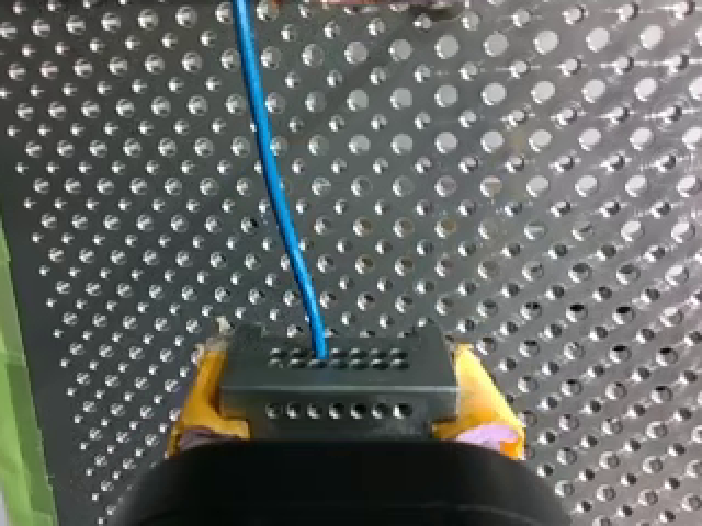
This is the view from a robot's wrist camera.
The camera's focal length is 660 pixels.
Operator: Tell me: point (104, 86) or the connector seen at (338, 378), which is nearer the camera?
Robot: the connector seen at (338, 378)
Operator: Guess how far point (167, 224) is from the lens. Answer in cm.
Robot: ~34.8 cm
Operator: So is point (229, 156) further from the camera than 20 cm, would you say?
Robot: yes
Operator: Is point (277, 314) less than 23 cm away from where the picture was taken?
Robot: no
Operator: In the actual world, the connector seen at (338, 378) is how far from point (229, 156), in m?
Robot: ~0.234 m
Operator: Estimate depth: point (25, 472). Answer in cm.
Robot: ~44.0 cm
